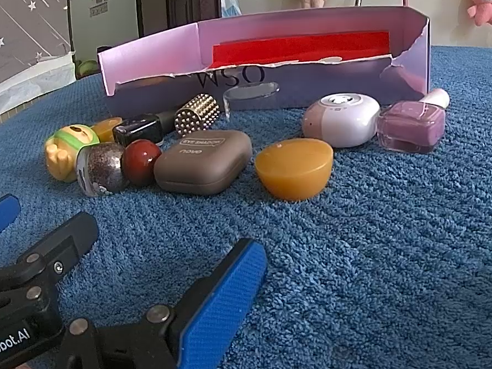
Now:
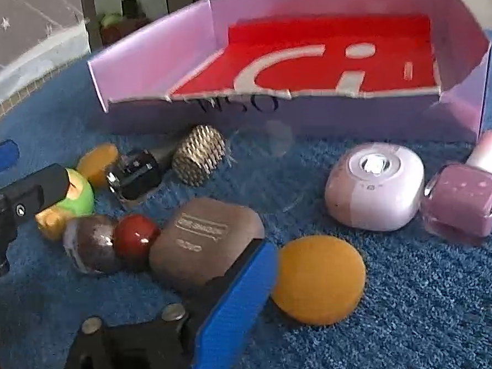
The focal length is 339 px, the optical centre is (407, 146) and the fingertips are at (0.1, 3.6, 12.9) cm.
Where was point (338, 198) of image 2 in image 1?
[312, 119]
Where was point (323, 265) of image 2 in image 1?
[298, 150]
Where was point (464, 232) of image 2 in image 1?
[414, 145]
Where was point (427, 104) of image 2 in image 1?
[382, 68]
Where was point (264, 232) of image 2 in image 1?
[251, 150]
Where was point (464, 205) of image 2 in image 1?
[412, 120]
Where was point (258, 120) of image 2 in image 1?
[247, 90]
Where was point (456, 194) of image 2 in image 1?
[405, 113]
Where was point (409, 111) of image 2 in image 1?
[368, 76]
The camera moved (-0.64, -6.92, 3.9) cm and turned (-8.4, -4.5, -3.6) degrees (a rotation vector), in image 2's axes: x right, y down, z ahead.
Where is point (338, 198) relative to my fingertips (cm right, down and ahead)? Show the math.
In image 1: (312, 119)
Lens distortion: small
Corrected for the turn = (312, 119) rotated by (8.4, 4.5, 3.6) degrees = (342, 64)
Parallax in y = 64 - 198 = -134 px
Pixels from centre = 64 - 146 = -82 px
Depth = (focal length * move down - pixels from centre * move ahead) / parallax = (339 * (-6.92) - (-82) * 3.9) / (-134) = (-2345.88 - (-319.8)) / (-134) = -2026.08 / (-134) = 15.1 cm
Right of the camera = (x - centre x) * depth / focal length = (338 - 407) * 15.1 / 339 = -3.1 cm
Down from the camera = (y - centre y) * depth / focal length = (198 - 146) * 15.1 / 339 = 2.3 cm
From the fingertips = (right, down, depth) - fingertips = (-3.1, 2.3, 15.1) - (0.1, 3.6, 12.9) = (-3.2, -1.3, 2.2) cm
If I closed now, would that point be between the fingertips? no
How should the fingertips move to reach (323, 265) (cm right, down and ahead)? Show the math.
In image 1: (298, 150)
Lens distortion: small
Corrected for the turn = (298, 150) rotated by (8.4, 4.5, 3.6) degrees = (327, 95)
Parallax in y = 95 - 265 = -170 px
Pixels from centre = 95 - 146 = -51 px
Depth = (focal length * move down - pixels from centre * move ahead) / parallax = (339 * (-6.92) - (-51) * 3.9) / (-170) = (-2345.88 - (-198.9)) / (-170) = -2146.98 / (-170) = 12.6 cm
Right of the camera ≈ -3.3 cm
Down from the camera ≈ 4.7 cm
From the fingertips = (right, down, depth) - fingertips = (-3.3, 4.7, 12.6) - (0.1, 3.6, 12.9) = (-3.4, 1.1, -0.3) cm
If I closed now, would that point be between the fingertips? maybe
